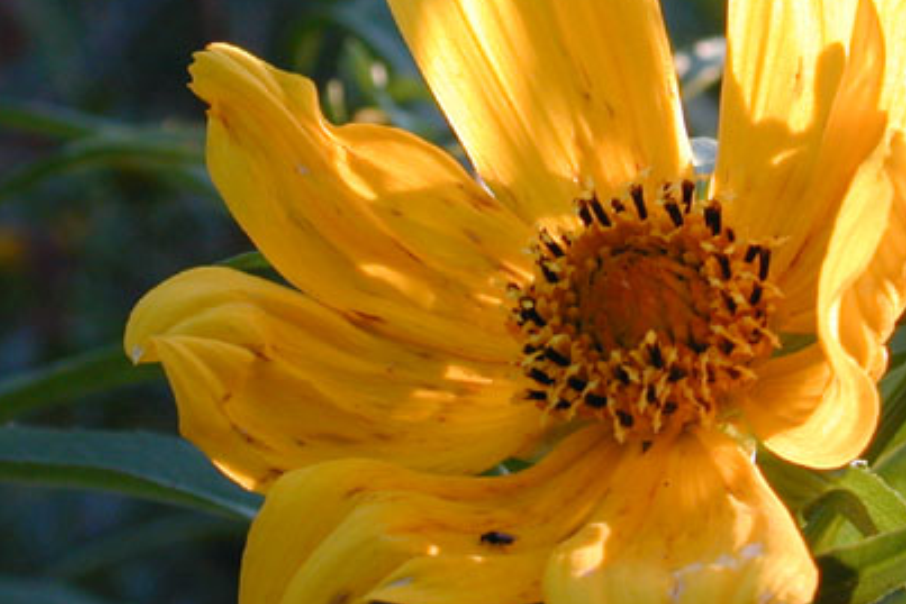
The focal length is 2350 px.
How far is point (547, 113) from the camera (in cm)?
13.2
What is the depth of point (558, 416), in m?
0.126
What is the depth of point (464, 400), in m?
0.129
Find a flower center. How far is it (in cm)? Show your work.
Pixel: (644, 313)
Opposite edges: (527, 376), (765, 248)
Apparent size = √((765 - 527)² + (376 - 248)²) = 270 px
Real size ≈ 1.5 cm
Distance from the camera = focal length · real size / apparent size = 2350 · 1.5 / 270 = 13.1 cm
